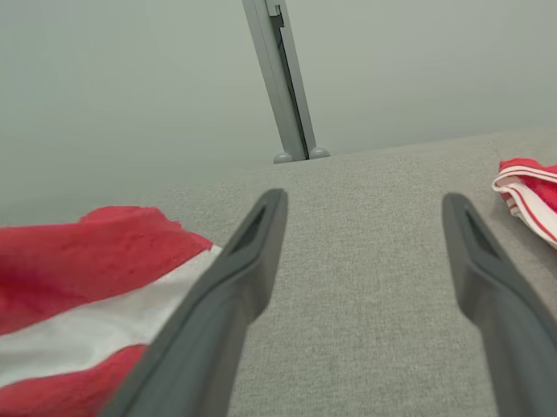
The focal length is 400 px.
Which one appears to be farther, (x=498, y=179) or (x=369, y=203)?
(x=369, y=203)

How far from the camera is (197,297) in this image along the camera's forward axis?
0.081 m

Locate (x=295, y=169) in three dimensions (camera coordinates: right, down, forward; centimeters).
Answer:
(1.8, -4.3, 44.6)

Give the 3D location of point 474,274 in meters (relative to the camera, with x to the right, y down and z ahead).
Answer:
(0.039, 0.014, 0.075)

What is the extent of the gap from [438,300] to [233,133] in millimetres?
603

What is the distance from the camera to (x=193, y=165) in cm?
82.5

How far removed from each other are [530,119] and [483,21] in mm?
203

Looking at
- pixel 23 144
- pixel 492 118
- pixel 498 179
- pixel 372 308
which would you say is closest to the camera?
pixel 372 308

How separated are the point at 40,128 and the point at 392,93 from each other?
66.8cm

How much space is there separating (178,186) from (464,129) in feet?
1.642

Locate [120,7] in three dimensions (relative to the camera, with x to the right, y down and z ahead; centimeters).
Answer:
(-25.3, -32.7, 68.4)

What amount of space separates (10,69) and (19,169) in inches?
8.39

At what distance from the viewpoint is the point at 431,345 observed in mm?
211

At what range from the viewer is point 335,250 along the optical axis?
296mm

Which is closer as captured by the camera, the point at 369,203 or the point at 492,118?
the point at 369,203

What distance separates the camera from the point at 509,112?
63.6 cm

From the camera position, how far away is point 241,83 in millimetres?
714

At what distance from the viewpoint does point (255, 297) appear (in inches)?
3.50

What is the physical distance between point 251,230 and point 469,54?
0.650 metres

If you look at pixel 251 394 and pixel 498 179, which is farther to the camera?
pixel 498 179

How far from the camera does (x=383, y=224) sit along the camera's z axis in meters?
0.307

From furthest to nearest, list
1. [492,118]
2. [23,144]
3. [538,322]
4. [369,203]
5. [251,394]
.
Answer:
[23,144] > [492,118] > [369,203] > [251,394] > [538,322]

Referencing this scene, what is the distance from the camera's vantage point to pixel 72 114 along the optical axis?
2.681 ft
